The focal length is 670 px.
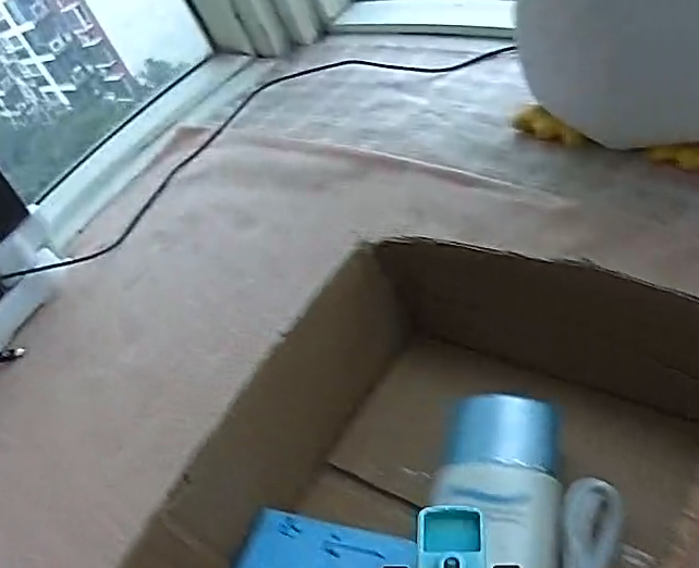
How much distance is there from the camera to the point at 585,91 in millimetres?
364

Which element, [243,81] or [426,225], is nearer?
[426,225]

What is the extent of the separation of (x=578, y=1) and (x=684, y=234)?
139 mm

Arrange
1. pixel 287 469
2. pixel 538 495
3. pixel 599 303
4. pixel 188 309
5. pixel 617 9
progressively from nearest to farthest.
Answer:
pixel 538 495 < pixel 599 303 < pixel 287 469 < pixel 617 9 < pixel 188 309

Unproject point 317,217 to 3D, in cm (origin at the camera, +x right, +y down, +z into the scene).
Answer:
(-2.1, -4.4, 44.0)

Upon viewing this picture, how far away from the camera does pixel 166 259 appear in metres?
0.49

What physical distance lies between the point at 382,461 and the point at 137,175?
0.44 meters

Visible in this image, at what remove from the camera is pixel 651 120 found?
34.6 cm

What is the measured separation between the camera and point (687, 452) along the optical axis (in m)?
0.23

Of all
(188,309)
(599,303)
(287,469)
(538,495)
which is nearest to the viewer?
(538,495)

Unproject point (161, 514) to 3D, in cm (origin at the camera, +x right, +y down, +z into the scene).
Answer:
(-7.4, 8.4, 23.9)

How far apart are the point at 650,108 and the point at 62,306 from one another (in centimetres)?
44.5

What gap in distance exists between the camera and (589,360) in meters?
0.26

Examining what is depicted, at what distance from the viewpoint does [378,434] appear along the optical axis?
0.956ft

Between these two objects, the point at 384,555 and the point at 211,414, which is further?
the point at 211,414

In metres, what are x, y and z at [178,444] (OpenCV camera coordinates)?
(-0.094, 0.083, 0.349)

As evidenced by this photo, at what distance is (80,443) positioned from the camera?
15.20 inches

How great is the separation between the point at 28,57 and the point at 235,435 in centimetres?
50.2

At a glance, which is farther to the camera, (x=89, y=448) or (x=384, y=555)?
(x=89, y=448)

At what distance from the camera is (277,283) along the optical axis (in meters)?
0.41

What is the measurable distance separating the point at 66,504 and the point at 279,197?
25.0 centimetres

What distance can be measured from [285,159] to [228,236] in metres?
0.08

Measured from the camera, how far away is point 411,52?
0.57 m
